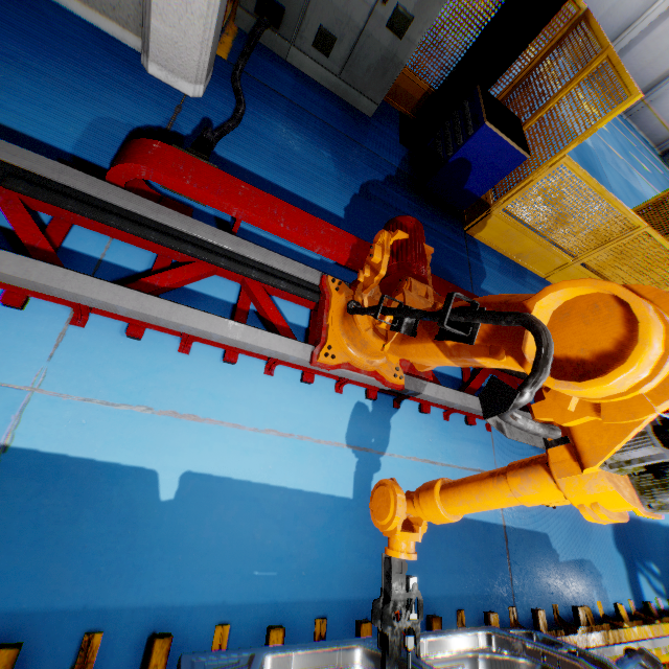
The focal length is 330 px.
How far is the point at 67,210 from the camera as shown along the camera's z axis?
2199mm

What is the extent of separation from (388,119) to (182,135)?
11.4ft

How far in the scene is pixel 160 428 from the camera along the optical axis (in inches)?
85.6

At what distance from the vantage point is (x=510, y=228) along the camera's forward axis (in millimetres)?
5059

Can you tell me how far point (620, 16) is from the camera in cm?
1619

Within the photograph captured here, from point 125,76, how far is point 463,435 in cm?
476

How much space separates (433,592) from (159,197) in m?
3.85

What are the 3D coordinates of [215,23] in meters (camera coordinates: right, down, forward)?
(-1.03, -2.70, 2.90)

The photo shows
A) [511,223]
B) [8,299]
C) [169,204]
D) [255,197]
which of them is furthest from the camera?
[511,223]

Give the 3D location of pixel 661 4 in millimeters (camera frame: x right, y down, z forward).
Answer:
(15198, -15344, 15562)

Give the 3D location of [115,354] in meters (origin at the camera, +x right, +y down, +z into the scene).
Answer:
(-1.44, 0.13, 2.20)

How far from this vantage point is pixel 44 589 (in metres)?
1.67

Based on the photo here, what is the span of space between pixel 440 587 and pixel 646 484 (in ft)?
7.94

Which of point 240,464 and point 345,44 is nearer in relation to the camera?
point 240,464

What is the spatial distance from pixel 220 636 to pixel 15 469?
1.46m

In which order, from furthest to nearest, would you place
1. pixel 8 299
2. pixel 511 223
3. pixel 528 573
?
1. pixel 511 223
2. pixel 528 573
3. pixel 8 299

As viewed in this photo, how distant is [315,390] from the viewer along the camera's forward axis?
2.84 m

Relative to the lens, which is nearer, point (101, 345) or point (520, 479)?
point (520, 479)

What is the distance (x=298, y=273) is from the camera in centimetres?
272

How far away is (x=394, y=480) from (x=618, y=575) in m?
4.25

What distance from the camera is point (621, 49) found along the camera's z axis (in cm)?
1730

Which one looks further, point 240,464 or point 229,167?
point 229,167

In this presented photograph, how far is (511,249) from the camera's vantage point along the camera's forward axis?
5.44 meters
